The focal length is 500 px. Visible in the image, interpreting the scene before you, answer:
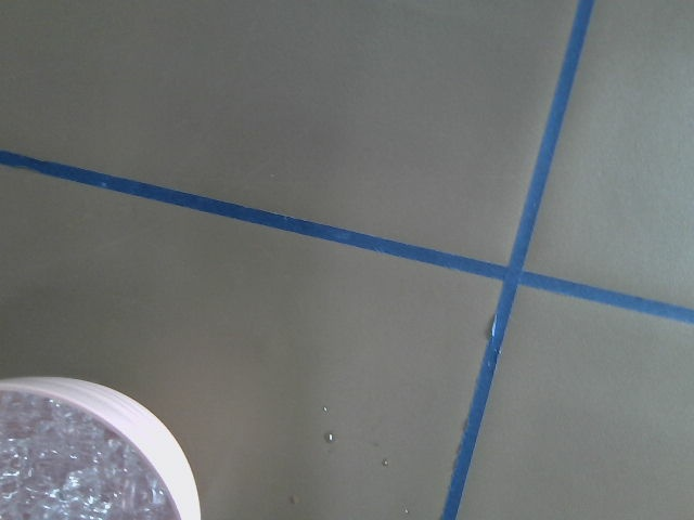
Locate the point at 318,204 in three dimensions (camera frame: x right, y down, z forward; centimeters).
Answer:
(-2.1, -3.8, 34.7)

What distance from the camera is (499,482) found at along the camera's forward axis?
1.181ft

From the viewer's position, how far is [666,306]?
351 millimetres

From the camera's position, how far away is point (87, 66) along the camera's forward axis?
343 millimetres

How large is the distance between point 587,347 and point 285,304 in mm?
214

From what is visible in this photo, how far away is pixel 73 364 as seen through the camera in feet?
1.169

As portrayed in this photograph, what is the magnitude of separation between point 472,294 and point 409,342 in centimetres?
5.6

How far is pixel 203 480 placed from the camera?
0.361 metres

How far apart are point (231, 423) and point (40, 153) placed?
23.1 centimetres

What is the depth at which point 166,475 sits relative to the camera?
0.860ft

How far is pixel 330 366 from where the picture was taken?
0.355 meters

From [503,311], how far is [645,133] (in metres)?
0.155

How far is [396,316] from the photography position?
0.352 meters

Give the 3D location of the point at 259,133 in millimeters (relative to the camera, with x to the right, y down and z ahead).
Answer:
(-61, -86, 344)

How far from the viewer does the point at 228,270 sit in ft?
1.152

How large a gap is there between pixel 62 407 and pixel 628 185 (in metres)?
0.399

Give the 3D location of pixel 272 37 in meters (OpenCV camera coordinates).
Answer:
(-0.051, -0.150, 0.340)

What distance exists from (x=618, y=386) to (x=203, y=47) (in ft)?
1.226
